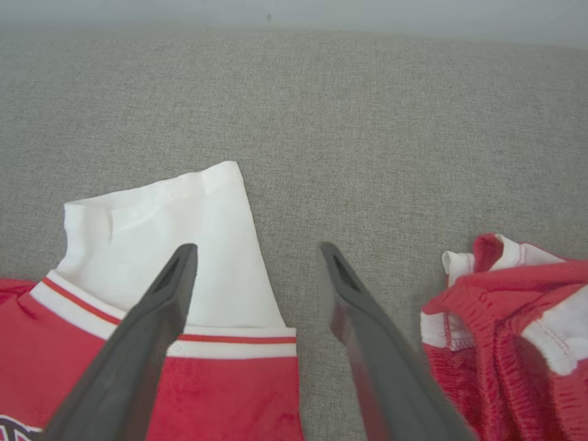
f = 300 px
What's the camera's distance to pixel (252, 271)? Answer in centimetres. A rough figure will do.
18 cm
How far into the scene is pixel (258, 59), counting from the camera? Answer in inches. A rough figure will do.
10 in
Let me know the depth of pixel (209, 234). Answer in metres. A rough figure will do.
0.18 m
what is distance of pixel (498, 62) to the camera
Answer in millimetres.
257 mm
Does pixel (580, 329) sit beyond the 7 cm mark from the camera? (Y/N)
Y
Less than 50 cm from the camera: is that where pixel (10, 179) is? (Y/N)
Y
